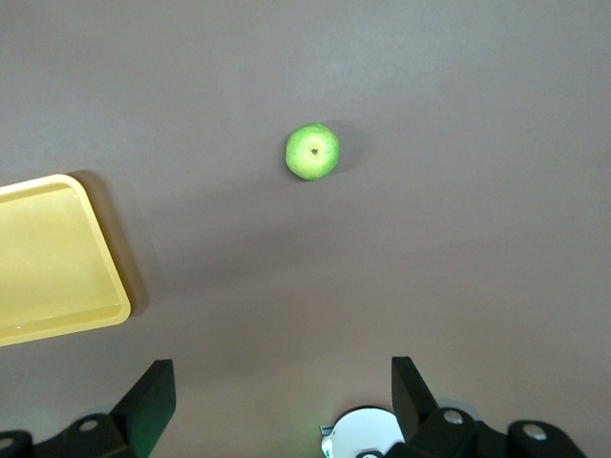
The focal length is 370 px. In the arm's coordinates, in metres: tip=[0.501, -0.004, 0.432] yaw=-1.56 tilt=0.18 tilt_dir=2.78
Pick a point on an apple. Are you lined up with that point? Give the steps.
Apple: at (312, 147)
Spot straight below the gripper: (315, 191)
Gap right in the image ≈ -0.002 m
Gap up in the image ≈ 0.072 m
Image right, in the arm's axes = (cos(yaw), sin(yaw)) = (cos(-1.56), sin(-1.56)) = (0.011, -1.000)
Image up, in the arm's axes = (-sin(yaw), cos(yaw)) = (1.000, 0.011)
Move = gap right × image right + gap up × image up = -0.002 × (0.011, -1.000) + 0.072 × (1.000, 0.011) = (0.072, 0.003) m
New position = tip + move = (0.501, -0.004) + (0.072, 0.003) = (0.573, -0.001) m
Distance to move = √(0.072² + 0.003²) = 0.072 m
Lined up (within 0.02 m)? 0.072 ≥ 0.02, so no
